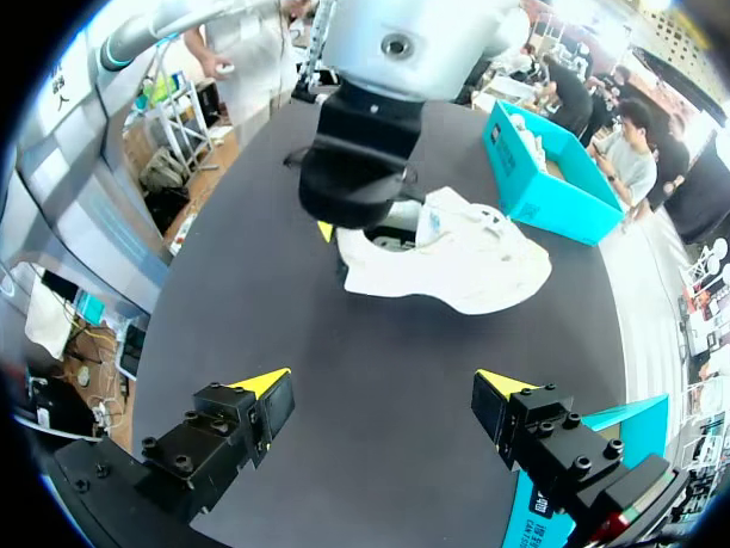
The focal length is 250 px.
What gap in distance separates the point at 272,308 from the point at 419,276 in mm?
219

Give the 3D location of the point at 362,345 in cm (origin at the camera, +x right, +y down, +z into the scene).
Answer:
(-0.5, 9.8, 33.4)

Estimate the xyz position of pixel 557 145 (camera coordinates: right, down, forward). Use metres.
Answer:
(0.610, -0.430, 0.554)

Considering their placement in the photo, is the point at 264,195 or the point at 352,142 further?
the point at 264,195

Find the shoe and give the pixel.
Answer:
[463, 262]

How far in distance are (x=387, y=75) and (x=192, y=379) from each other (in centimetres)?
42.4

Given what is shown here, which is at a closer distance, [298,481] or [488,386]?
[488,386]

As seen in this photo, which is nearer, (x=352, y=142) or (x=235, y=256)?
(x=352, y=142)

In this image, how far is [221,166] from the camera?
165.9cm

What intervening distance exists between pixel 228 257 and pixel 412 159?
0.440 m

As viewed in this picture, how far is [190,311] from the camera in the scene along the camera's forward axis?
0.343 m

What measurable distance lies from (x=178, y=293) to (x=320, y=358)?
28.7 cm

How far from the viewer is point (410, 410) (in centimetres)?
29.3

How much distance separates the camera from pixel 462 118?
2.231ft

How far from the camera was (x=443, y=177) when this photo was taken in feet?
1.670

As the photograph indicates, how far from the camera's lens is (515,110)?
516mm

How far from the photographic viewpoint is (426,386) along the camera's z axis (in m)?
0.309

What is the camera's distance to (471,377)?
1.028 feet
